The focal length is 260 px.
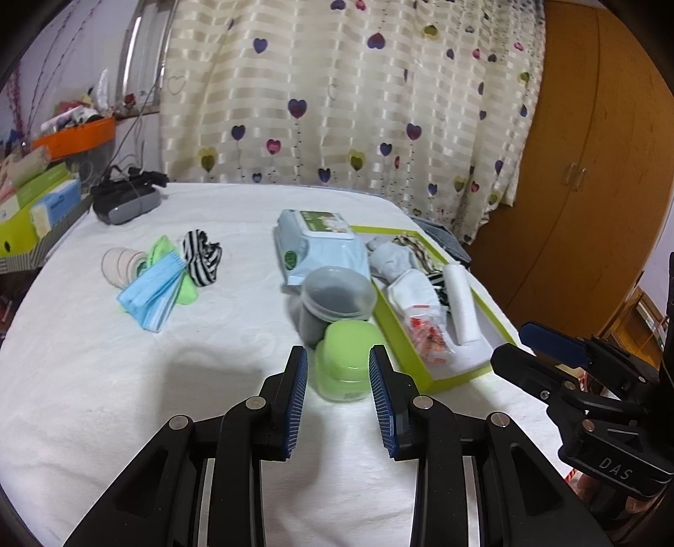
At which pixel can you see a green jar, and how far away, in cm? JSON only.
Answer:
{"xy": [349, 362], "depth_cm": 17.6}

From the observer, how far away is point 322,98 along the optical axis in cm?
58.8

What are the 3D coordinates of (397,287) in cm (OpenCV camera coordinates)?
(6.9, 0.2, 28.9)

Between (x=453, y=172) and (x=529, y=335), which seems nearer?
(x=529, y=335)

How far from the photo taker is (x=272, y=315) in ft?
0.890

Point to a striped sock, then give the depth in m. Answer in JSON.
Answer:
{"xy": [201, 256], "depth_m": 0.277}

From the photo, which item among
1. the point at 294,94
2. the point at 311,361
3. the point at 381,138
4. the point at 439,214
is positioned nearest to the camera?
the point at 311,361

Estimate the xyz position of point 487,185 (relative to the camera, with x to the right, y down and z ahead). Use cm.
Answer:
(61.3, -40.8, 86.8)

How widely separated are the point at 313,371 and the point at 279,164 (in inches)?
27.14

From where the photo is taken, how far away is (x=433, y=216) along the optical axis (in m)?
0.990

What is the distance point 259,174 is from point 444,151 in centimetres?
67.4

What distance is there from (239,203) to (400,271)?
33.8cm

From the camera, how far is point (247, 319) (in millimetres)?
259

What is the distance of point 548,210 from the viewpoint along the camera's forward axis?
724 millimetres

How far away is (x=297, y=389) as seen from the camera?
0.094 metres

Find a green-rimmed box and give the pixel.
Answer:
(421,381)

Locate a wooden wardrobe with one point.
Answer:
(590,168)

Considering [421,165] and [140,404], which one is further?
[421,165]

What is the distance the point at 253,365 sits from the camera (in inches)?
8.64

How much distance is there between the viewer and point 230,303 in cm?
27.1

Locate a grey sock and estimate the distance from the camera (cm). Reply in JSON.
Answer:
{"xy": [390, 256], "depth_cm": 33.6}

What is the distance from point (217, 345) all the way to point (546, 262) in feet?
3.526
